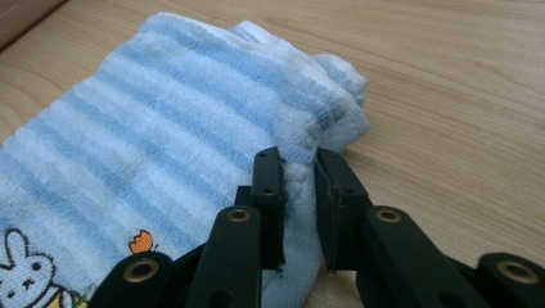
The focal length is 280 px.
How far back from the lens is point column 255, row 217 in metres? 0.066 meters
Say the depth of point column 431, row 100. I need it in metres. 0.128 meters
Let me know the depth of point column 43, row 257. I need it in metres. 0.098 meters
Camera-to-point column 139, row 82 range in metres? 0.132 meters
